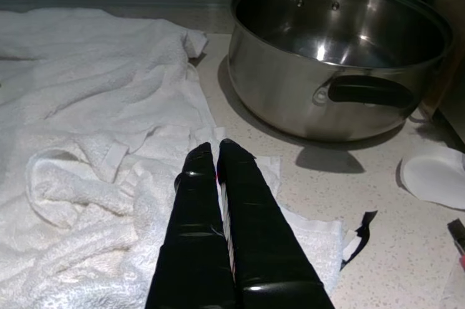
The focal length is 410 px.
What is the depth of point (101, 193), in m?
0.364
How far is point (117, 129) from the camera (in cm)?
44.4
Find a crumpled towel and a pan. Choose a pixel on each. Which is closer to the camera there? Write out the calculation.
Crumpled towel: at (68, 182), depth ≈ 37.6 cm
Pan: at (337, 52), depth ≈ 53.0 cm
Compare the depths: 37.6 < 53.0
Closer to the camera: crumpled towel
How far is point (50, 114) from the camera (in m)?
0.461
